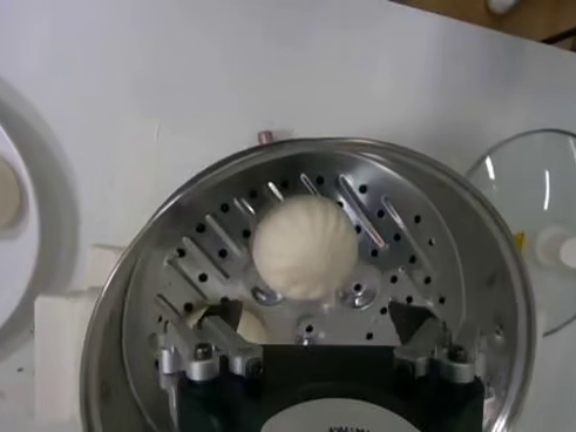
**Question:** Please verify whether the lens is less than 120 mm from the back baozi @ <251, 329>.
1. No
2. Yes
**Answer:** 1

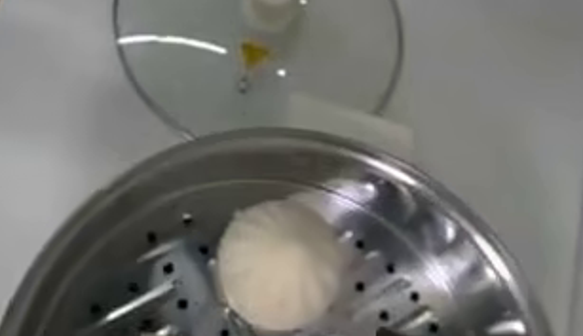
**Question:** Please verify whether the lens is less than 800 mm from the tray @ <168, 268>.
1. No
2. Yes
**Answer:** 2

